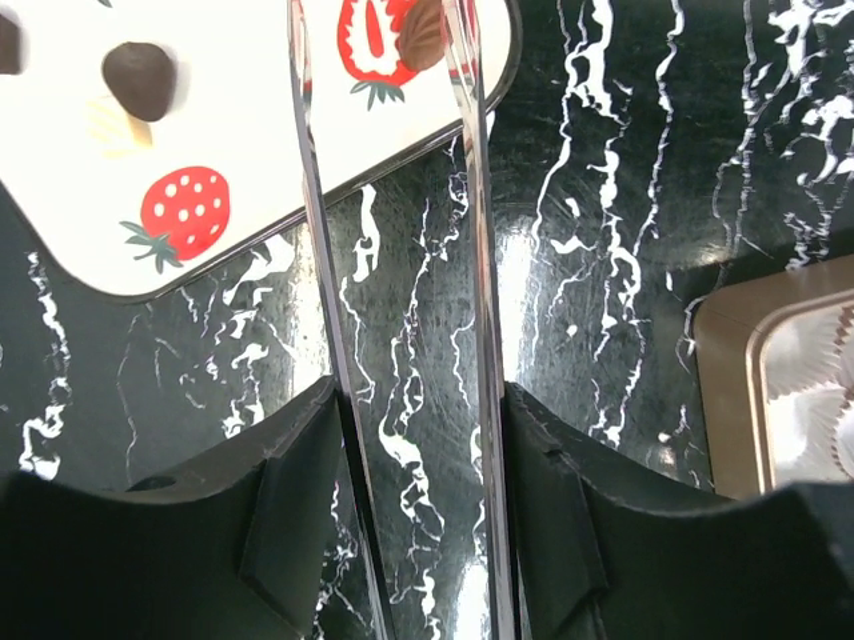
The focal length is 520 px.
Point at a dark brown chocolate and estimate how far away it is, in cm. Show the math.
Location: (140, 74)
Endpoints: (119, 101), (167, 53)
Size in the image = √((167 − 119)² + (101 − 53)²) = 68 px
Physical size ≈ 3.2 cm
Distance = focal length × physical size ÷ size in the image = 520 × 3.2 ÷ 68 = 24.5 cm
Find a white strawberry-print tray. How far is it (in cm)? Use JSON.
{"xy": [138, 210], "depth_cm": 26.9}
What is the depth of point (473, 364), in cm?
29.8
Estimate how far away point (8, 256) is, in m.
0.28
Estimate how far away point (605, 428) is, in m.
0.31
